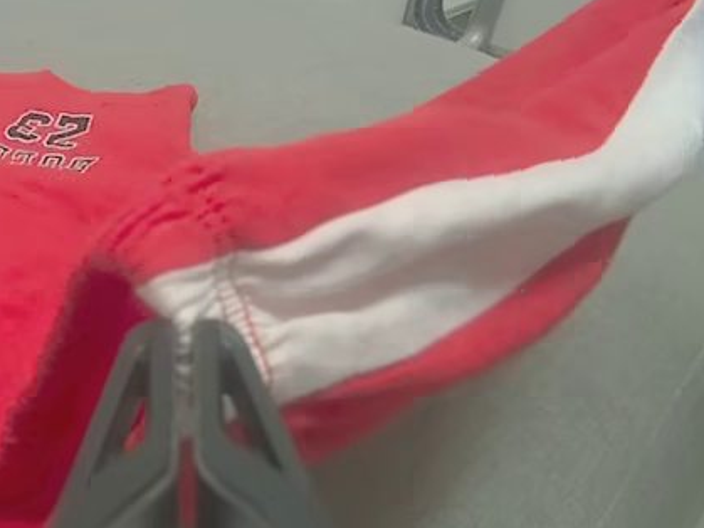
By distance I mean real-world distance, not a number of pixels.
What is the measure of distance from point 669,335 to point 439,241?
11.29 inches

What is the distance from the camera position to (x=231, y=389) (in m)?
0.089

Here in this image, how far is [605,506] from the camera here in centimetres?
30.0

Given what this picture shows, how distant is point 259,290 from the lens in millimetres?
109

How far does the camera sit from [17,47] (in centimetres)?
45.4

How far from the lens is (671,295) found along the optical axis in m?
0.413

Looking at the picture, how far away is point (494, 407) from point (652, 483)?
0.211 ft

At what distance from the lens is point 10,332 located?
0.729ft

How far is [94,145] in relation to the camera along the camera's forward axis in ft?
1.118

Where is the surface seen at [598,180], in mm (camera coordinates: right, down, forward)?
(47, -16, 173)

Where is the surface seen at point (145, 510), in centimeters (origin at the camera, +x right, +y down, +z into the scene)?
(-1.8, 2.2, 7.2)

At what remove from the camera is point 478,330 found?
0.488ft

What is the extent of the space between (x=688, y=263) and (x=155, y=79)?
0.287m

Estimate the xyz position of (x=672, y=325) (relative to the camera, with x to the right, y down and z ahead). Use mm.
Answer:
(138, 27, 394)

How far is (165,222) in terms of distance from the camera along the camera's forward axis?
107 millimetres
